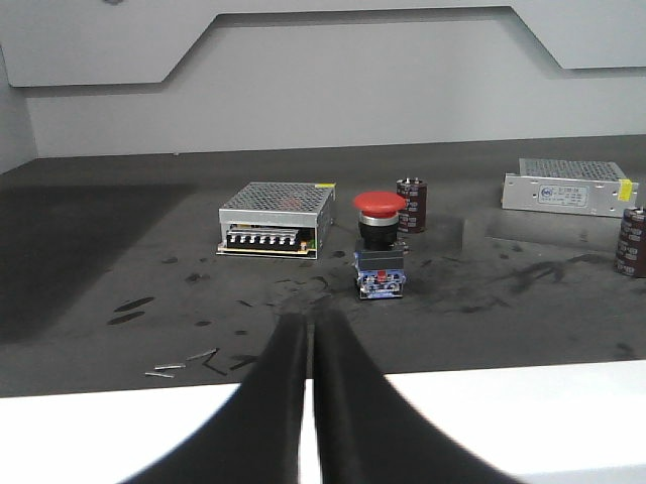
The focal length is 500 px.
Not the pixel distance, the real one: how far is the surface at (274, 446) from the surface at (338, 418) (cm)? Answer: 1.2 cm.
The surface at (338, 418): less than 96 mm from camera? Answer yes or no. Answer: Yes.
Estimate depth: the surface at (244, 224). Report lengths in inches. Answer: 18.5 in.
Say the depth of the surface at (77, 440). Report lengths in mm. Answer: 227 mm.
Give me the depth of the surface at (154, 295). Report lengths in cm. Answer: 39.4 cm.
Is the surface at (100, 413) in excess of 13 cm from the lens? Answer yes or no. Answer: Yes.
